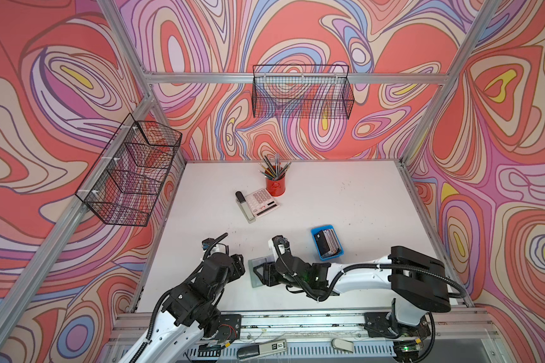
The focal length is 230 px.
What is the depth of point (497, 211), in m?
0.730
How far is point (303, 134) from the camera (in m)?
1.172
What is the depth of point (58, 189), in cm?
57.6
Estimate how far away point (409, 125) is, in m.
1.134
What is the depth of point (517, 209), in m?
0.660
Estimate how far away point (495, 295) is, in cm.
73.8
